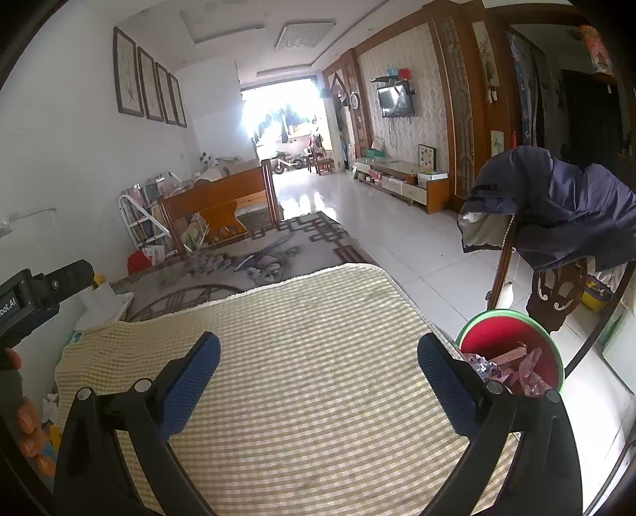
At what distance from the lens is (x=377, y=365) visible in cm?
29.4

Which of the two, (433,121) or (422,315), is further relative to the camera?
(433,121)

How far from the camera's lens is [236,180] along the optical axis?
0.745 m

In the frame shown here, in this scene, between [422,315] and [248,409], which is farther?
[422,315]

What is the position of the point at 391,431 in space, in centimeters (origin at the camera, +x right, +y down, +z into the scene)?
(8.0, 17.9, 21.4)

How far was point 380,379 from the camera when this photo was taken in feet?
0.903

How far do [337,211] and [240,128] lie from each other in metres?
1.985

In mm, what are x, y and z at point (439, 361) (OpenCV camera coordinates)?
(47, 37, 81)

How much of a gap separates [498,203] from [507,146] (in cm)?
175.0

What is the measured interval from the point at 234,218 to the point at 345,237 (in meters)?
0.410

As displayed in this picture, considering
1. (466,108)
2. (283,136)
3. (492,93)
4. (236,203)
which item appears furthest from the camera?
(283,136)

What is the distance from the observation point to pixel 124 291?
23.87 inches

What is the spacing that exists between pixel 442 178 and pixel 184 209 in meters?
2.487

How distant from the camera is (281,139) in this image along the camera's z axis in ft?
15.732

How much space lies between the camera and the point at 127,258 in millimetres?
927

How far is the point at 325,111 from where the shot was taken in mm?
4295

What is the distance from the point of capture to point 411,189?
2.573m
